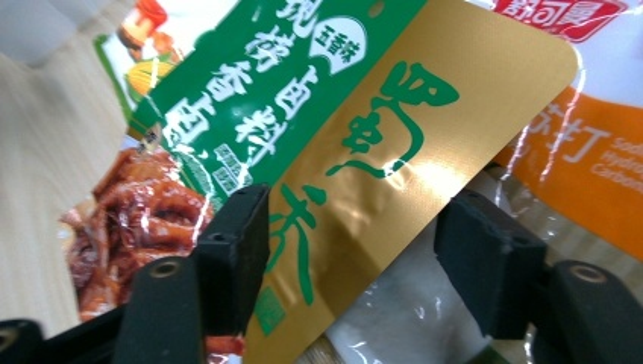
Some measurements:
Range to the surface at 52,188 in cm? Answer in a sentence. It's about 22.9cm away.
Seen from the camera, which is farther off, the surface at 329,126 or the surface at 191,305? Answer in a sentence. The surface at 329,126 lies farther out.
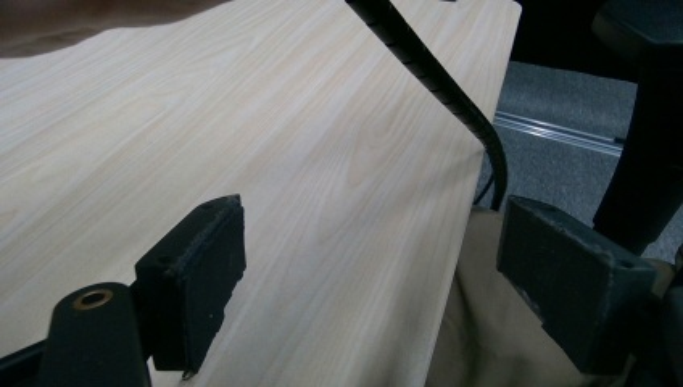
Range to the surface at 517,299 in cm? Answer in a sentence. It's about 24.3cm away.
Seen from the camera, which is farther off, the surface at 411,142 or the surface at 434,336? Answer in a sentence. The surface at 411,142 lies farther out.
